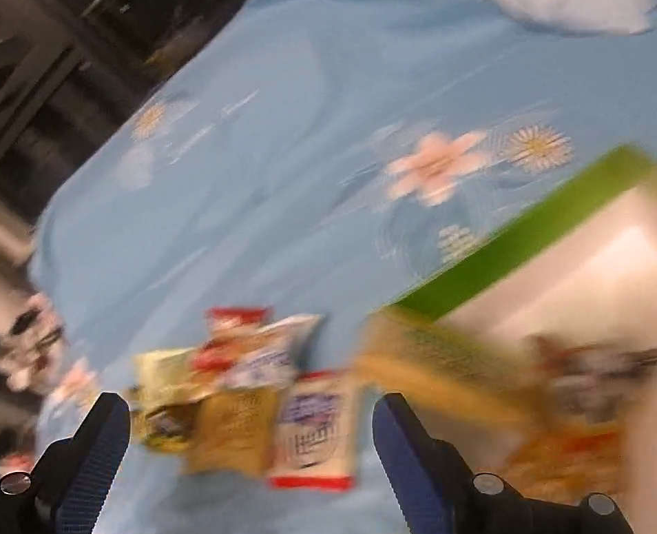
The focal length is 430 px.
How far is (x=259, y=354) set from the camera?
0.33 meters

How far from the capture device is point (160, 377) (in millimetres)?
361

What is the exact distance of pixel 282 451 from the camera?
0.937ft

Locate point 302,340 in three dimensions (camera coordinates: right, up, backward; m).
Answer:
(-0.021, -0.060, -0.345)

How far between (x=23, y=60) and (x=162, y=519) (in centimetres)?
129.6

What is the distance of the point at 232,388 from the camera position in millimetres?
324

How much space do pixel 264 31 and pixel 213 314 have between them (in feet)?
1.38

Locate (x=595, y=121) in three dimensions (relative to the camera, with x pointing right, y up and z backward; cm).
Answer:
(24.6, 13.0, -31.3)

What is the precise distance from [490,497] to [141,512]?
0.38 metres

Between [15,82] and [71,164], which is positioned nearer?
[15,82]

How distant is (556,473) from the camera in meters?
0.15

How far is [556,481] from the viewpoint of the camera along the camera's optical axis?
0.503 ft

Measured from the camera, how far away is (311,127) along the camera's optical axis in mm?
558

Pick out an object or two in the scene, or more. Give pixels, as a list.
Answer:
- green-sided cardboard box (620, 339)

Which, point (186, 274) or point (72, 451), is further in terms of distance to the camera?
point (186, 274)

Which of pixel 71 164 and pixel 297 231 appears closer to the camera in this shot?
pixel 297 231

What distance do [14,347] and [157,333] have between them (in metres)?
0.48

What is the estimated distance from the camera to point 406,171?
42.1cm
